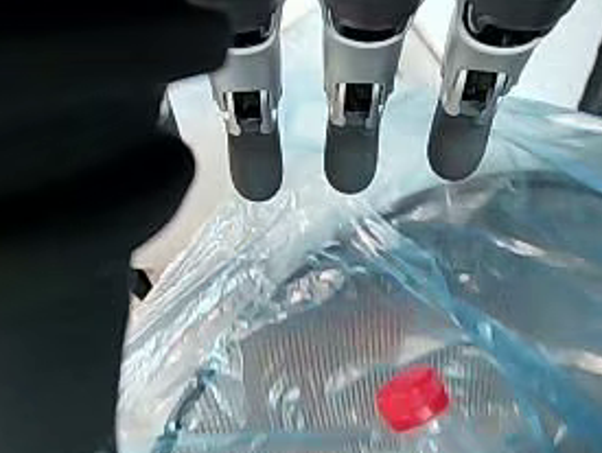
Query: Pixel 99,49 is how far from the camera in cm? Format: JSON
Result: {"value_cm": 5.1}
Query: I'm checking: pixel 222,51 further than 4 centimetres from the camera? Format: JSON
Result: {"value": true}
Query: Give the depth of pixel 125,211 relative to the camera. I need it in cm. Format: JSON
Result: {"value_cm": 6.0}
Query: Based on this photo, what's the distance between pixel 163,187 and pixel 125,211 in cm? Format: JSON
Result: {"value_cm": 0.5}
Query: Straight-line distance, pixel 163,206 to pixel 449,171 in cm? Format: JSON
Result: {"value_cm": 13.1}
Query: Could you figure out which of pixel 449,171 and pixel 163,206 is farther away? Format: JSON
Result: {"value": "pixel 449,171"}
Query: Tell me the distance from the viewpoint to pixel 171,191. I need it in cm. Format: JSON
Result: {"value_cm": 6.4}
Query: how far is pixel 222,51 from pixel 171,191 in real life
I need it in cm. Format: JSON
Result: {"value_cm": 1.5}
